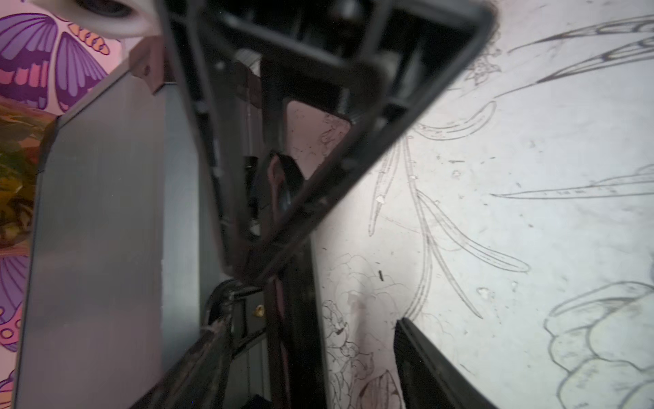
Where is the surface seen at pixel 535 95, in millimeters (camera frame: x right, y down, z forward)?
(121, -54, 127)

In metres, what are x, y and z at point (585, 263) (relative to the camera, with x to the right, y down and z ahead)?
(0.131, 0.029, 0.111)

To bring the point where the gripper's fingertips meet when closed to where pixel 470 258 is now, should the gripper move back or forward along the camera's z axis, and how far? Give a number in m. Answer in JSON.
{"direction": "forward", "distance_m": 0.037}

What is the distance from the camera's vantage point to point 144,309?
0.339 ft

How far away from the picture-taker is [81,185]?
156 mm

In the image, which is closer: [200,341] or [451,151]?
[200,341]

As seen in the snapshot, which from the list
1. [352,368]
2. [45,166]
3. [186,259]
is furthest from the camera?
[45,166]

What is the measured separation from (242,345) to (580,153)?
0.624ft

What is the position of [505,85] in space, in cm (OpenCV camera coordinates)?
(11.1, -6.3, 13.4)

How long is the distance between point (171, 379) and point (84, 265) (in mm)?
126

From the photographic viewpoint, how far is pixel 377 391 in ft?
0.486

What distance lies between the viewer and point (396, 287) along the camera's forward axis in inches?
5.85

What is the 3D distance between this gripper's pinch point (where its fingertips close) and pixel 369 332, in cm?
7.6

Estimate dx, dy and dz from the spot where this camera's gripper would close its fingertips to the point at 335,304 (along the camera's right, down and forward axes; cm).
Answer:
(1.3, 2.0, 7.2)

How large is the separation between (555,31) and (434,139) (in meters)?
0.077

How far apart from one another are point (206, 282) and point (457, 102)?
0.171 meters

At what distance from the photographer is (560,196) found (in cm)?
11.8

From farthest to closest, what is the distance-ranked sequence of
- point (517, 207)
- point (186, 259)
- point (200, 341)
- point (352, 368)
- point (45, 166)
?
point (45, 166)
point (352, 368)
point (517, 207)
point (186, 259)
point (200, 341)

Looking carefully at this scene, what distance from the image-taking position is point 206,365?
0.235ft

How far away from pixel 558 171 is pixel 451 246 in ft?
0.206

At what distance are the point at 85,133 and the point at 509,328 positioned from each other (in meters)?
0.290

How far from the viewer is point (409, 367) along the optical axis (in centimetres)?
8.2

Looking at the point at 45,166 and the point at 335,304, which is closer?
the point at 335,304

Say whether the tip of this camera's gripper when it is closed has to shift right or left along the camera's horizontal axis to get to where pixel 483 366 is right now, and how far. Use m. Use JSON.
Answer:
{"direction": "right", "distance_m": 0.091}

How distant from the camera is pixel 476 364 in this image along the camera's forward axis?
126 millimetres

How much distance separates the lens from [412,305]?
0.143 m

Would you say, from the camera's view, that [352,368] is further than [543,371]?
Yes
